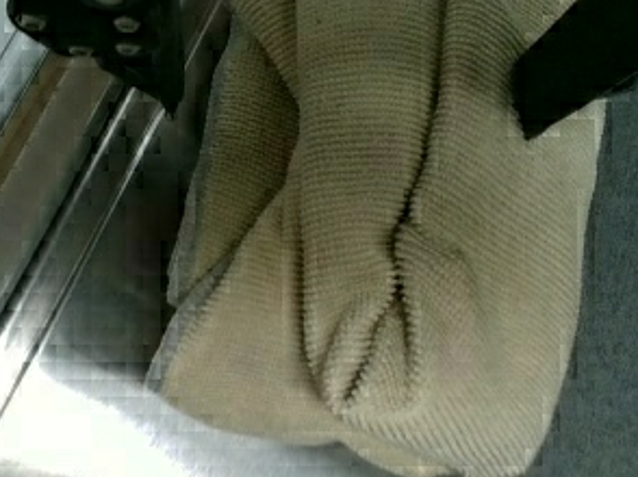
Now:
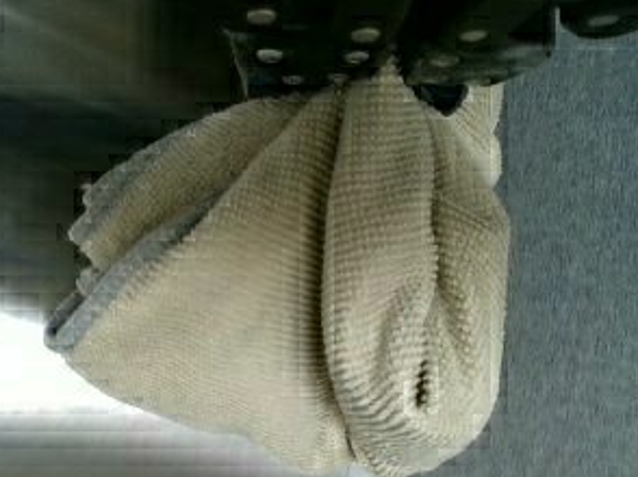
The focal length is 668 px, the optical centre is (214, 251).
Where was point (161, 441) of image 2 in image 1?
out of view
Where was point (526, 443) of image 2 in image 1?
out of view
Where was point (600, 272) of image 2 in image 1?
out of view
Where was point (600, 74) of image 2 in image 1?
out of view
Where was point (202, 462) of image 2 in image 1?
out of view
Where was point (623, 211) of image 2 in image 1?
out of view
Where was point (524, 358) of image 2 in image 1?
out of view
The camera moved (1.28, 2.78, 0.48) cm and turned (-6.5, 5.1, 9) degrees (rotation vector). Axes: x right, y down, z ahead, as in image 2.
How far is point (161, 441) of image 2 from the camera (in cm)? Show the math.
In image 1: out of view, so can't triangulate
Depth by eye ≈ 21.8 cm
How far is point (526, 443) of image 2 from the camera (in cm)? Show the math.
In image 1: out of view, so can't triangulate
Depth by eye ≈ 42.1 cm
